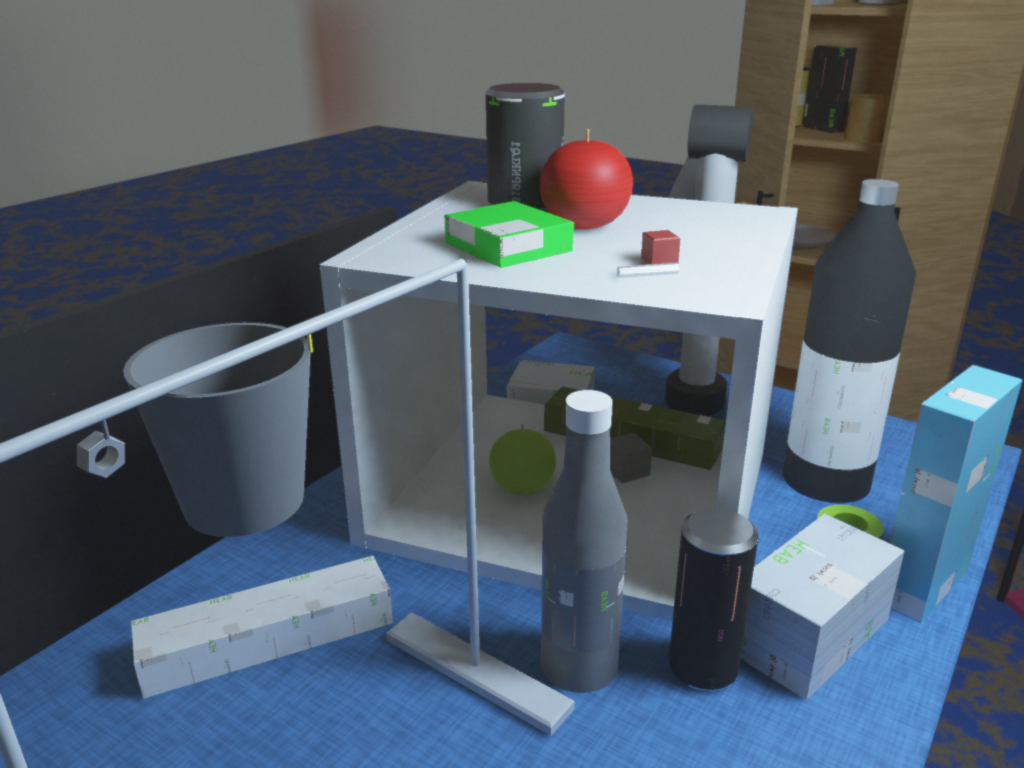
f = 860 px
1. Give me the range from the camera to the box seen at [949, 485]. Report lengths in metres. Return JSON.
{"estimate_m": 0.654}
2. Estimate the camera's range to point [704, 493]. Report lengths in metres. Return JSON.
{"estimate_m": 0.855}
3. Report the depth value at the bottle seen at [850, 352]. Report lengths in metres. Return JSON.
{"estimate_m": 0.796}
4. Are the camera and the cube seen at [660, 247] separated by more than 0.9 meters? Return JSON.
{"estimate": false}
5. In terms of distance to the camera, which is greater: the nut seen at [90, 451] or point [745, 600]? Return JSON.
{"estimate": "point [745, 600]"}
